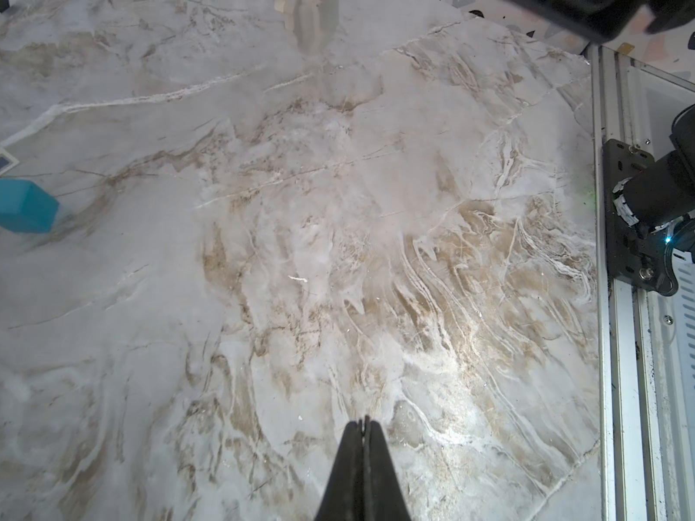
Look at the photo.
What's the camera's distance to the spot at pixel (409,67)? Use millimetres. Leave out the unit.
404

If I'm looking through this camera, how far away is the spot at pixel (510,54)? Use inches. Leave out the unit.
18

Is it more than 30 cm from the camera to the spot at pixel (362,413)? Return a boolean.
False

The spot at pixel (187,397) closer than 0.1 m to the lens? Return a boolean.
False

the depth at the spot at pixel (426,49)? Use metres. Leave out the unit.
0.42

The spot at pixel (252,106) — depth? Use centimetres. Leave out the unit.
34

